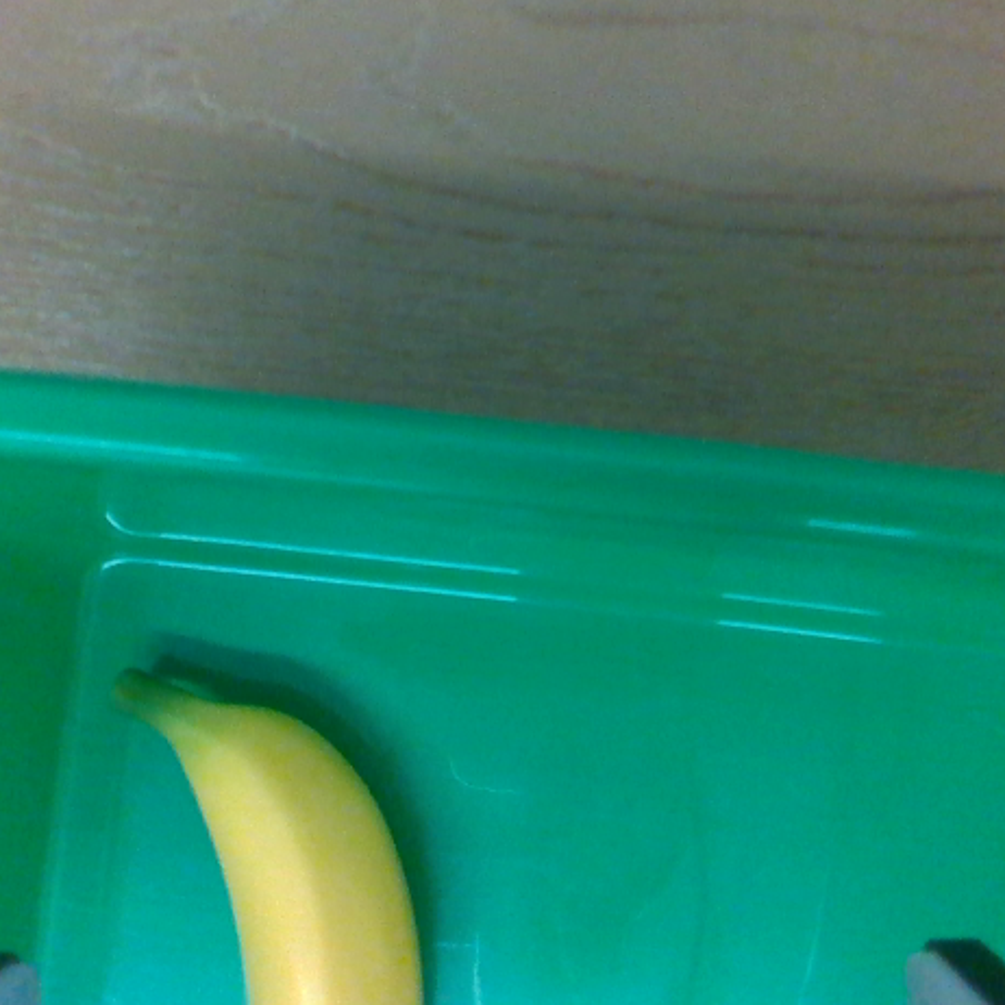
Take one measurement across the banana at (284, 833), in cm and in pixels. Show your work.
Real span ≈ 3.6 cm
Edge pixels: (221, 860), (373, 796)
Span in pixels = √((373 − 221)² + (860 − 796)²) = 165 px
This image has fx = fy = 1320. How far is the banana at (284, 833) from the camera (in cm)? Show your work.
Distance from the camera = focal length × real span ÷ span in pixels = 1320 × 3.6 ÷ 165 = 28.8 cm
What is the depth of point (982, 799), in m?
0.316
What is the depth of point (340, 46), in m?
0.324
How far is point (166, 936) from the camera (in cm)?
32.1
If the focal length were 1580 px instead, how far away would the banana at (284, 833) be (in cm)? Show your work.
Distance from the camera = focal length × real span ÷ span in pixels = 1580 × 3.6 ÷ 165 = 34.5 cm
